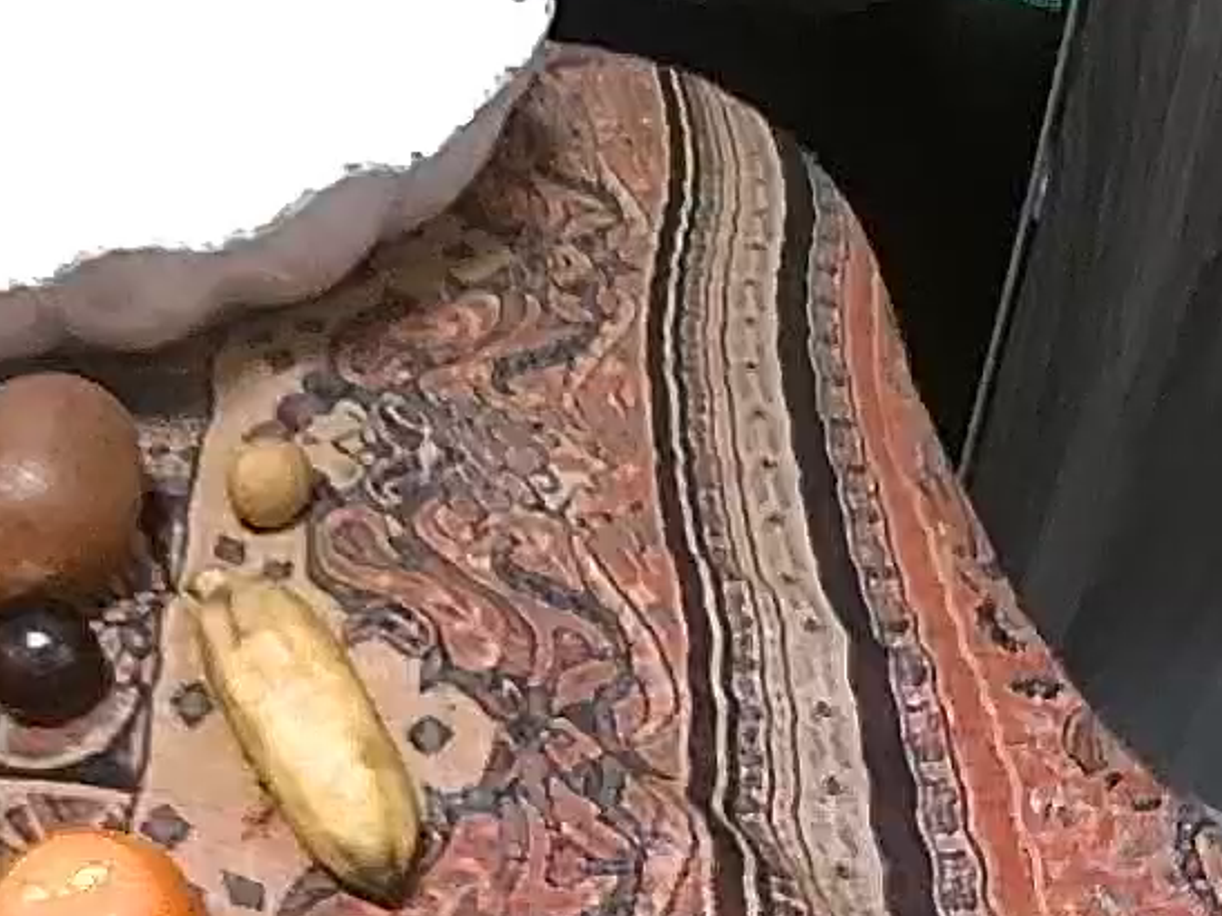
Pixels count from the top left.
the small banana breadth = 2.9 centimetres
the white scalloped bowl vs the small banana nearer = the small banana
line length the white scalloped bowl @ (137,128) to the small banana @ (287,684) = 28.2 centimetres
